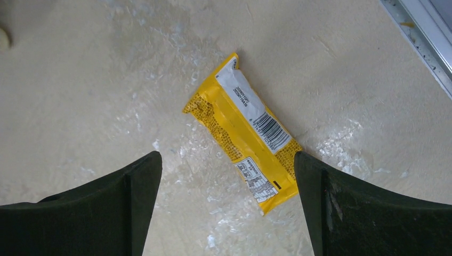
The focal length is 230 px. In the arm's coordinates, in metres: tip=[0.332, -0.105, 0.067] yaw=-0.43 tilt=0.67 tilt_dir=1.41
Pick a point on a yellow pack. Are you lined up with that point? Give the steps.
Yellow pack: pixel (225, 105)
Going straight down, the gripper lands at: (237, 139)
Gap right in the image ≈ -0.010 m
Gap up in the image ≈ 0.026 m
Image right, in the arm's axes = (cos(yaw), sin(yaw)) = (cos(-0.43), sin(-0.43)) = (0.909, -0.417)
Image up, in the arm's axes = (-sin(yaw), cos(yaw)) = (0.417, 0.909)
Move = gap right × image right + gap up × image up = -0.010 × (0.909, -0.417) + 0.026 × (0.417, 0.909) = (0.002, 0.028) m
Goal = tip + move = (0.332, -0.105) + (0.002, 0.028) = (0.334, -0.077) m
Length of the move = √(0.002² + 0.028²) = 0.028 m
Lined up (within 0.02 m)? 0.028 ≥ 0.02, so no
